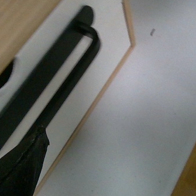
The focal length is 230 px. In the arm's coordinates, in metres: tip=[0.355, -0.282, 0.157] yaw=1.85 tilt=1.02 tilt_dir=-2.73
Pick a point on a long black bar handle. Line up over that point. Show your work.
Long black bar handle: at (64, 86)
Going straight down, the gripper lands at: (156, 181)
Offset right in the image ≈ -0.073 m
Offset up in the image ≈ 0.067 m
Image right, in the arm's axes = (cos(yaw), sin(yaw)) = (cos(1.85), sin(1.85)) = (-0.276, 0.961)
Image up, in the arm's axes = (-sin(yaw), cos(yaw)) = (-0.961, -0.276)
Move = offset right × image right + offset up × image up = -0.073 × (-0.276, 0.961) + 0.067 × (-0.961, -0.276) = (-0.044, -0.089) m
New position = tip + move = (0.355, -0.282) + (-0.044, -0.089) = (0.311, -0.371) m
Length of the move = √((-0.044)² + (-0.089)²) = 0.099 m
Lined up already (within 0.02 m)? 0.099 ≥ 0.02, so no
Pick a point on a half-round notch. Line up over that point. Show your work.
Half-round notch: at (2, 80)
Going straight down, the gripper lands at: (156, 181)
Offset right in the image ≈ -0.114 m
Offset up in the image ≈ 0.061 m
Image right, in the arm's axes = (cos(yaw), sin(yaw)) = (cos(1.85), sin(1.85)) = (-0.276, 0.961)
Image up, in the arm's axes = (-sin(yaw), cos(yaw)) = (-0.961, -0.276)
Move = offset right × image right + offset up × image up = -0.114 × (-0.276, 0.961) + 0.061 × (-0.961, -0.276) = (-0.027, -0.126) m
New position = tip + move = (0.355, -0.282) + (-0.027, -0.126) = (0.328, -0.408) m
Length of the move = √((-0.027)² + (-0.126)²) = 0.129 m
Lined up already (within 0.02 m)? 0.129 ≥ 0.02, so no
